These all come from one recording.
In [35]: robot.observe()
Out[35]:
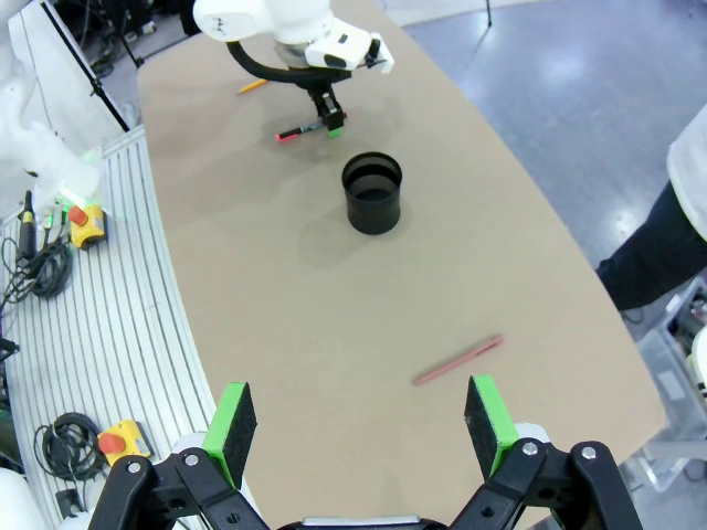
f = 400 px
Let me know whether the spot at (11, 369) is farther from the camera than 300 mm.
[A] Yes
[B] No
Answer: [A]
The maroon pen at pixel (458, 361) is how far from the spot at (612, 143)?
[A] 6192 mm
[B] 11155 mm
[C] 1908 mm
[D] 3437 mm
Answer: [C]
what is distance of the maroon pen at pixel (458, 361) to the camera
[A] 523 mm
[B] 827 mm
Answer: [A]
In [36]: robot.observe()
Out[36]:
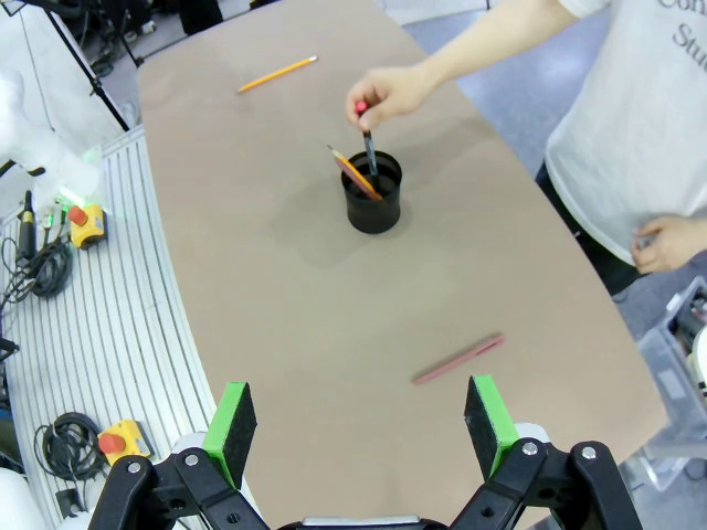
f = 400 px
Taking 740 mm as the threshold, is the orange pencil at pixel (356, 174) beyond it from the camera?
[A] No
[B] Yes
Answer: [A]
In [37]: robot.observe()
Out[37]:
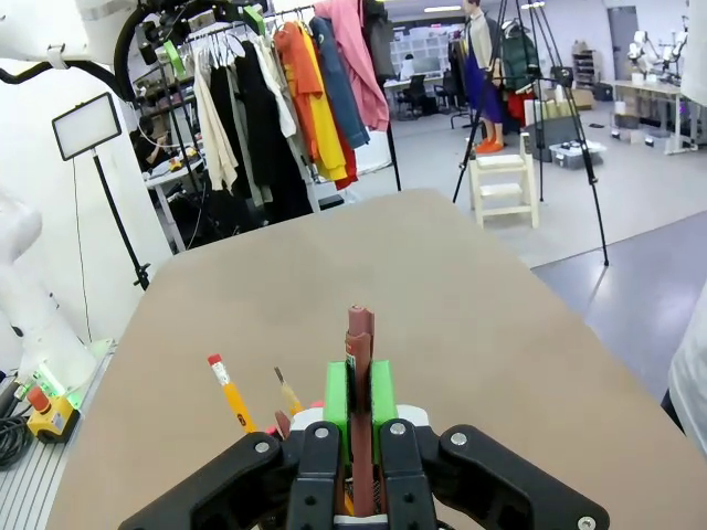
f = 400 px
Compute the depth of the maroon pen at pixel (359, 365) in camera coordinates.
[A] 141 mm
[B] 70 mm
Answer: [A]
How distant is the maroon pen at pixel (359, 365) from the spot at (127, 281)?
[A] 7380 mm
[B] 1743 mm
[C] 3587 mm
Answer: [B]
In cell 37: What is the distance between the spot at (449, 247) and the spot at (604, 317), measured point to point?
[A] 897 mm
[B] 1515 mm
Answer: [B]
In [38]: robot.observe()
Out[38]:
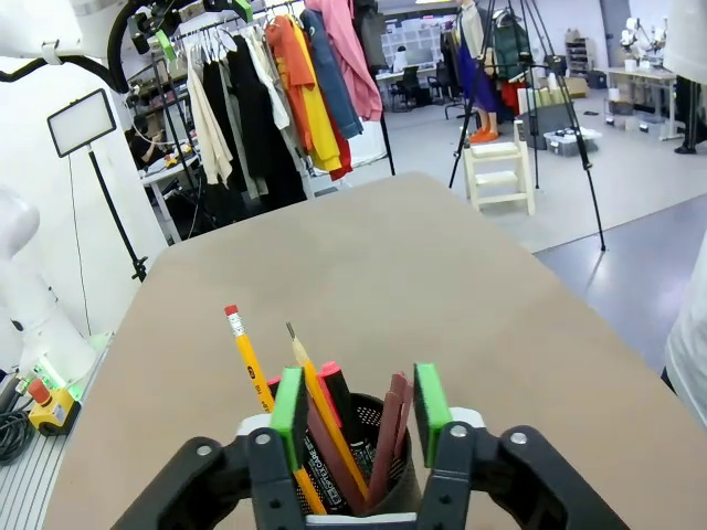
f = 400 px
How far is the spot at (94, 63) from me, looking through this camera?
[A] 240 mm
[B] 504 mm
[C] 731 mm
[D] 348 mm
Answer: [B]
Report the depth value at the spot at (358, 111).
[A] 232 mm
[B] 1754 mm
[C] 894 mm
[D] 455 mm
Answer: [B]
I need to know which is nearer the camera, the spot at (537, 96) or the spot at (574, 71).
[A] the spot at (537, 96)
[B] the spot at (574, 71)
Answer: [A]
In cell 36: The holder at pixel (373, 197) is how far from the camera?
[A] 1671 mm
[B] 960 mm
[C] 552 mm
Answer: [C]
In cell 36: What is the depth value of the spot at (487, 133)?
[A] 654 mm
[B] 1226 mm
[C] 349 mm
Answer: [A]
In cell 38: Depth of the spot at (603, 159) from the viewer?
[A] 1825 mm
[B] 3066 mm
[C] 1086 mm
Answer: [B]
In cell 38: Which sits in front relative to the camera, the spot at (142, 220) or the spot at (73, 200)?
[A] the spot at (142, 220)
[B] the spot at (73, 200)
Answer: [B]
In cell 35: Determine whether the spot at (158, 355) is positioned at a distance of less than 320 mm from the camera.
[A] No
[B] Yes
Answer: [A]
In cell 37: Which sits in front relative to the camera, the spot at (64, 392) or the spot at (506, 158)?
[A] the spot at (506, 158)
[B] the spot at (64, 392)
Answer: [B]
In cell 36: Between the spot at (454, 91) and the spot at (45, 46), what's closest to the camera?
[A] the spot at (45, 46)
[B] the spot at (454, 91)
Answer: [B]
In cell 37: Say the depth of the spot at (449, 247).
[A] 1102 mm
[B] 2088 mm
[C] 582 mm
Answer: [C]
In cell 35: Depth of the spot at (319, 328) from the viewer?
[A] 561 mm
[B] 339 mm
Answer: [A]
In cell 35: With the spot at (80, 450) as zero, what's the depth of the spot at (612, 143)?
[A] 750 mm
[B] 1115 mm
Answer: [B]
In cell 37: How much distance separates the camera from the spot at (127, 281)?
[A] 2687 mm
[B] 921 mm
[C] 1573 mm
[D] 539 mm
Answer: [C]
